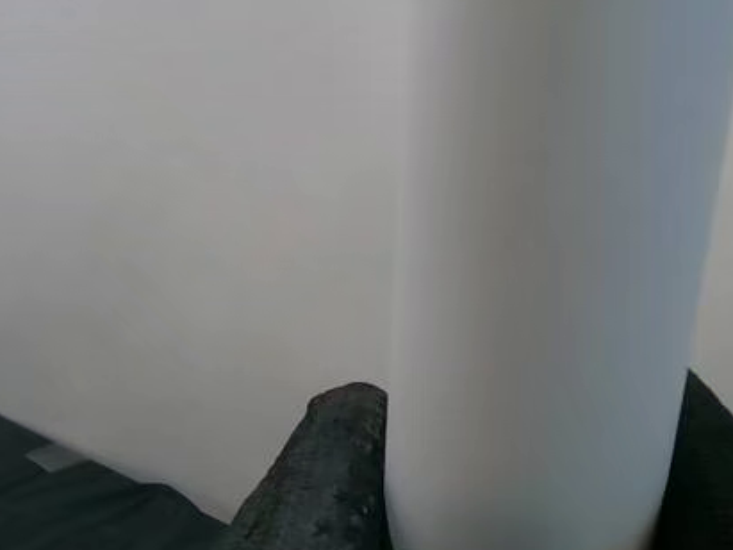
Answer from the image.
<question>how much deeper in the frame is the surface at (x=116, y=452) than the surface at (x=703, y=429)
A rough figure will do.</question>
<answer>about 70 cm</answer>
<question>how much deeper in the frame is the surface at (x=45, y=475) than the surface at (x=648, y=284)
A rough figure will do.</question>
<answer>about 73 cm</answer>
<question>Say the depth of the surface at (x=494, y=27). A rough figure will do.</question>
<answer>about 6 cm</answer>
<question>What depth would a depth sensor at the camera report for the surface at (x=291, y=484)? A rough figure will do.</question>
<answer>about 6 cm</answer>
